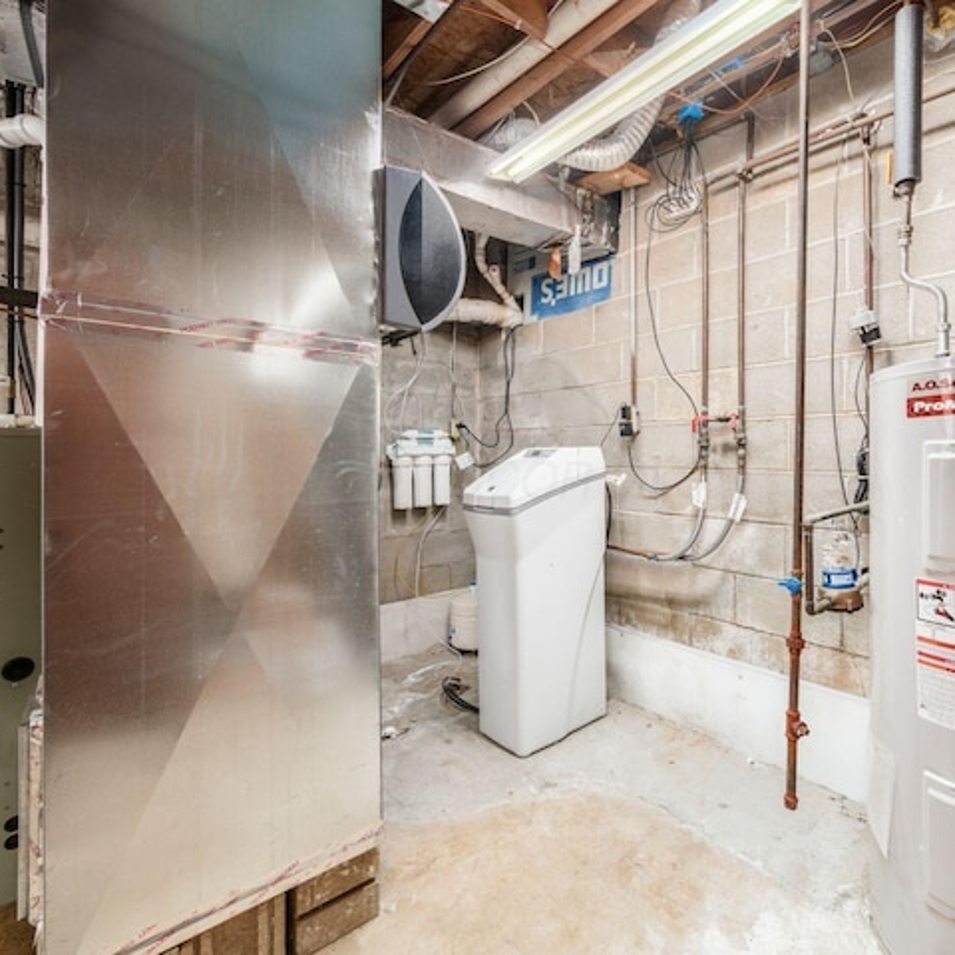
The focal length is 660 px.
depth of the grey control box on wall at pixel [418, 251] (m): 1.49
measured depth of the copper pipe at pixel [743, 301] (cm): 217
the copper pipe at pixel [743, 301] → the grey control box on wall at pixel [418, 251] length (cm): 114
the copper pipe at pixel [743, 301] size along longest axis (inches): 46
